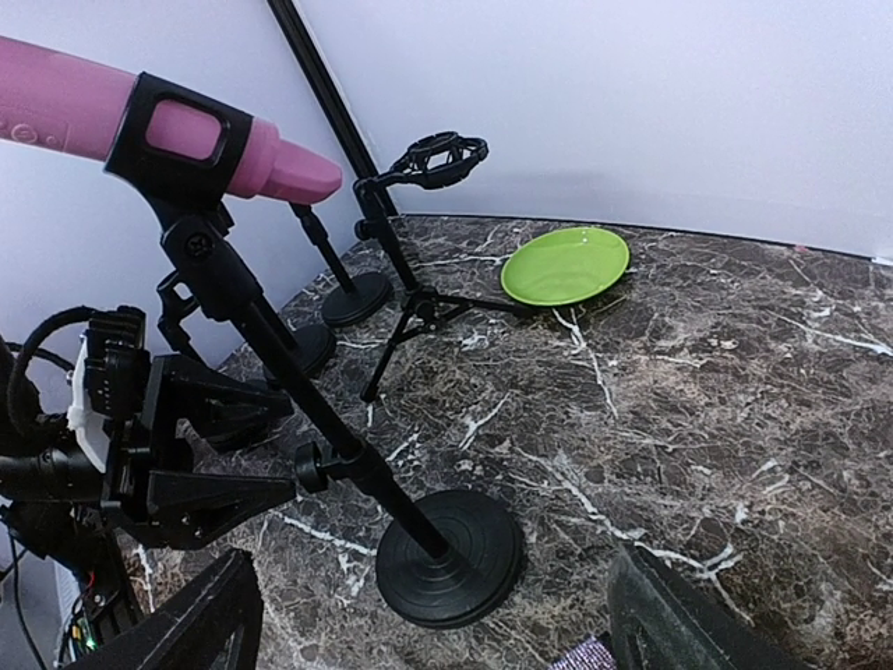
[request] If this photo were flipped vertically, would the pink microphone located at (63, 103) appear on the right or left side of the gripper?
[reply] left
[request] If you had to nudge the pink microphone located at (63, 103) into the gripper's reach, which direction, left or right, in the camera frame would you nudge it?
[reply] right
